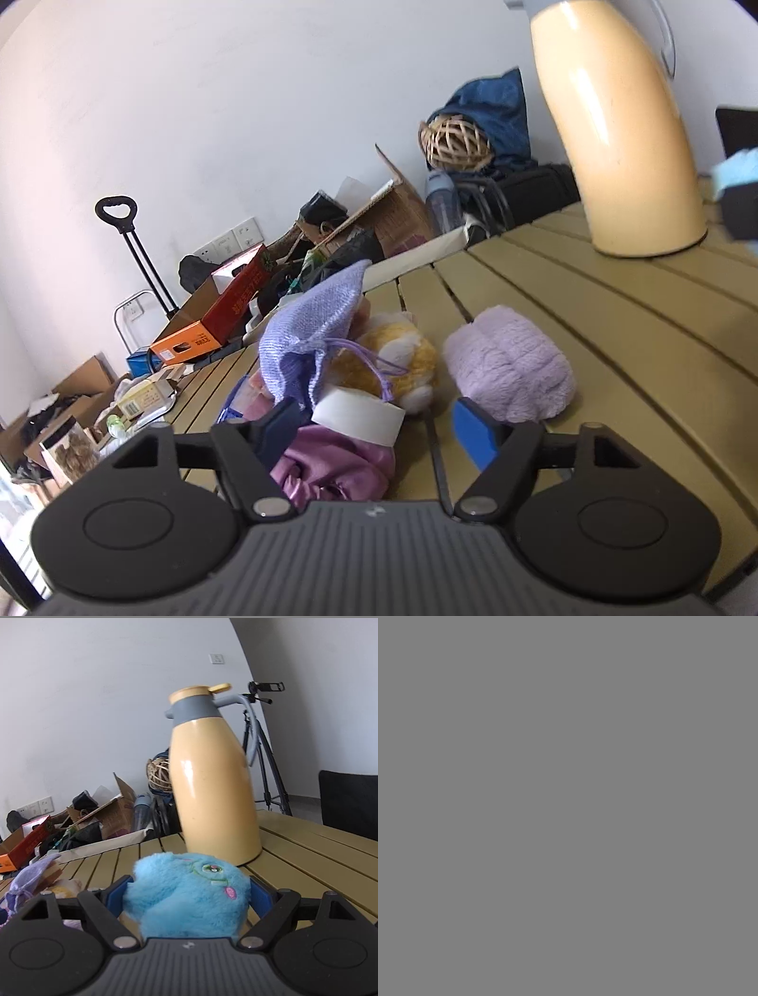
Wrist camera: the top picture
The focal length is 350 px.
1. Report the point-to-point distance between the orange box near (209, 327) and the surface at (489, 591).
691 mm.
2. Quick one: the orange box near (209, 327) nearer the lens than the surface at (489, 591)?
No.
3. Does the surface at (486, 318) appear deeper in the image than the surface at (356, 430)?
Yes.
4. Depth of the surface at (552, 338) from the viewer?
230 mm.
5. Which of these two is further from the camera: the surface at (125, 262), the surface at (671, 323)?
The surface at (125, 262).
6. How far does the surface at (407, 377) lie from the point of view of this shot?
208 mm.
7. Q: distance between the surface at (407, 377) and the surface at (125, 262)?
1342 mm.
